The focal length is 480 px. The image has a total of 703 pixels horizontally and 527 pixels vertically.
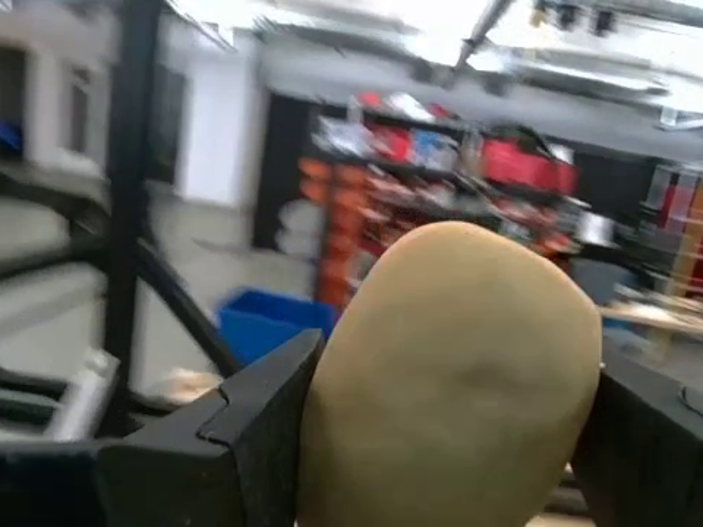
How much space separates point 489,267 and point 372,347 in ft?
0.08

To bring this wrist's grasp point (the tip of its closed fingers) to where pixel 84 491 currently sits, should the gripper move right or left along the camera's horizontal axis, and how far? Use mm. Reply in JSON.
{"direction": "left", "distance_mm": 38}

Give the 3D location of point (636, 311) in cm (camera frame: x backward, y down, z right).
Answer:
(-225.4, 23.7, 141.8)

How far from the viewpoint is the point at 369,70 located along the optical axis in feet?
14.09

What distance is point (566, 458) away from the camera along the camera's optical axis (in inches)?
3.19

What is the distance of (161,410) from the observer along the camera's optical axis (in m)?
0.63

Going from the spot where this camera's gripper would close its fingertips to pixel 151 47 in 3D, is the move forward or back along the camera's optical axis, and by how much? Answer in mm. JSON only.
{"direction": "forward", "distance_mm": 386}

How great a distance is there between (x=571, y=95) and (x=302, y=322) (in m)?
3.08

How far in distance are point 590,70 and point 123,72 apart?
164.24 inches

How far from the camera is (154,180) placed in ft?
1.75

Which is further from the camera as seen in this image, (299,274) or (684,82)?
(684,82)

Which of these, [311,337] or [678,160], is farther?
[678,160]

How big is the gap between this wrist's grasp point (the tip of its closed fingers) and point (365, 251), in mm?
2611

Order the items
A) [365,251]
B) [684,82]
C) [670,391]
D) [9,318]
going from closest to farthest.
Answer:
[670,391] → [365,251] → [9,318] → [684,82]

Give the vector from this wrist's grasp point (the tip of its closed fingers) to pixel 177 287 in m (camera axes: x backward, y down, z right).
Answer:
(-0.444, 0.008, -0.213)

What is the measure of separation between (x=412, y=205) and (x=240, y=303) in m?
1.12

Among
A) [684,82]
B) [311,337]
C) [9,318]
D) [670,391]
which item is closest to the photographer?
[670,391]

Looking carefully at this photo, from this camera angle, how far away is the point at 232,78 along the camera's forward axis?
15.324 ft

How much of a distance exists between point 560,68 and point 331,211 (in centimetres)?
241.0

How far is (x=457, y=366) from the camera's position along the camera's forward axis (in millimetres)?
80

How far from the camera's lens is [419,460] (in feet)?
0.26

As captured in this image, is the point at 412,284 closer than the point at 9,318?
Yes

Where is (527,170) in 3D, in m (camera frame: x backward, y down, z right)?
(-2.255, -0.450, 0.859)

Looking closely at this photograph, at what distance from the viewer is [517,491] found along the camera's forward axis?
0.08m

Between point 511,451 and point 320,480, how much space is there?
34 millimetres

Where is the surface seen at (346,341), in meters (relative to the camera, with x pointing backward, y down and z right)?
(-0.088, 0.015, -0.001)

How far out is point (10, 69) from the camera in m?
4.13
